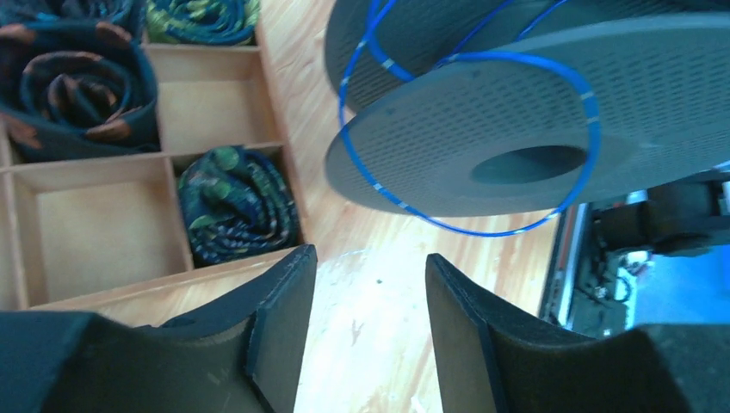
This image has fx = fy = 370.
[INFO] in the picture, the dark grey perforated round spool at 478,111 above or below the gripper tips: above
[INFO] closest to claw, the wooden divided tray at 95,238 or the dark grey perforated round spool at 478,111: the dark grey perforated round spool
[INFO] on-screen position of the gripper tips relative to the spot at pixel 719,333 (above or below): above
